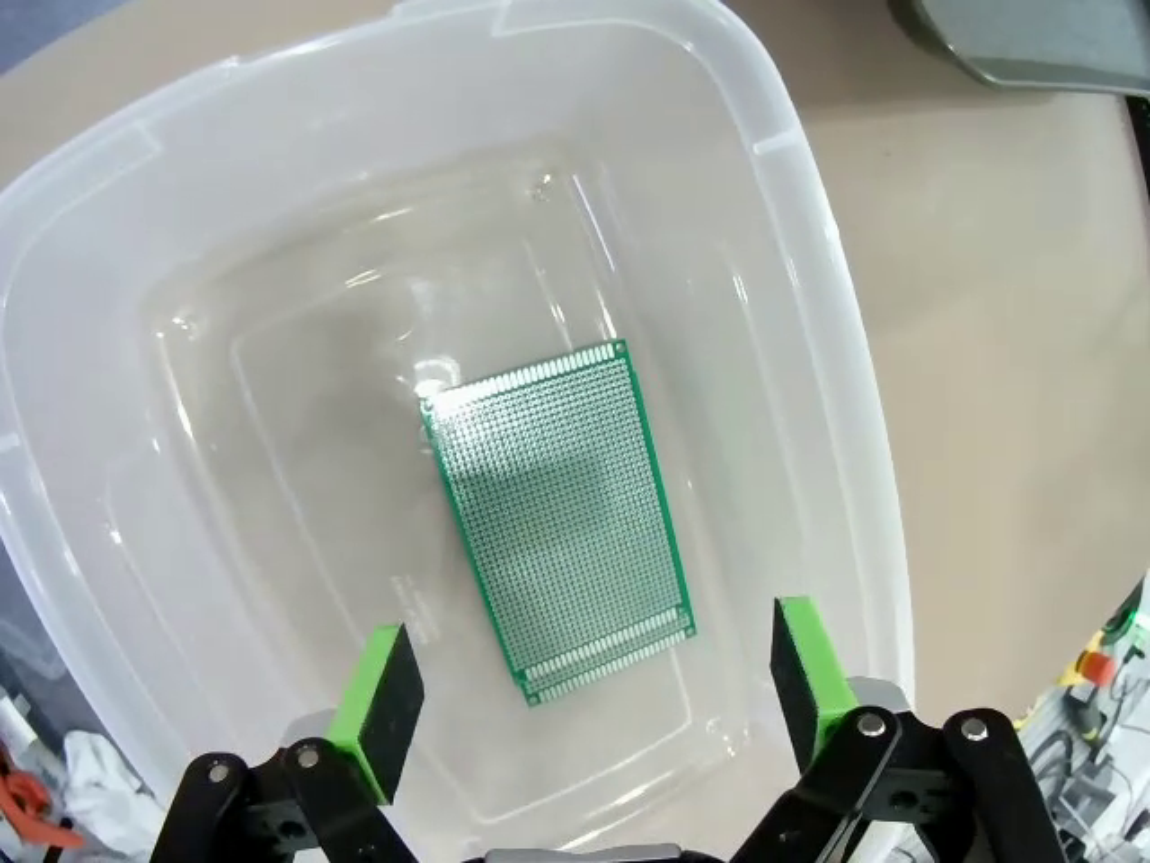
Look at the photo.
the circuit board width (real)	3.3 inches
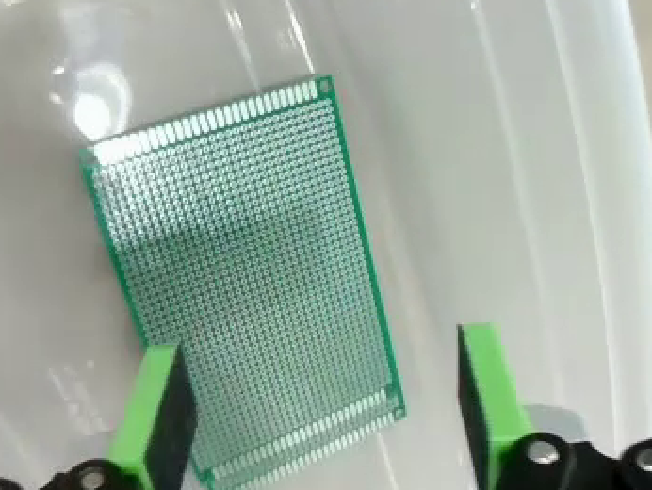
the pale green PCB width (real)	3.3 inches
